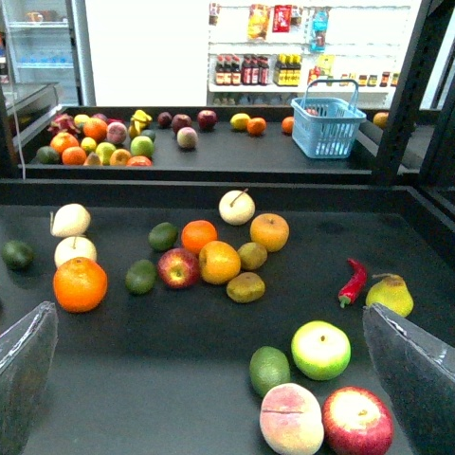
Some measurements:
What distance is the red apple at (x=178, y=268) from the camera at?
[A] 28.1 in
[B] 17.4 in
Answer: [A]
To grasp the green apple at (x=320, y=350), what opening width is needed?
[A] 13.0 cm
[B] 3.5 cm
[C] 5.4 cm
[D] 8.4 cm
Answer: [D]
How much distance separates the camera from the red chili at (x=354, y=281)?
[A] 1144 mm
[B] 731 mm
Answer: [B]
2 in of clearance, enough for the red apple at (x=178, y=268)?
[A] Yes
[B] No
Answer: [B]
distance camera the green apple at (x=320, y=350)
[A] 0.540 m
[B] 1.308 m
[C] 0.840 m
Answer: [A]
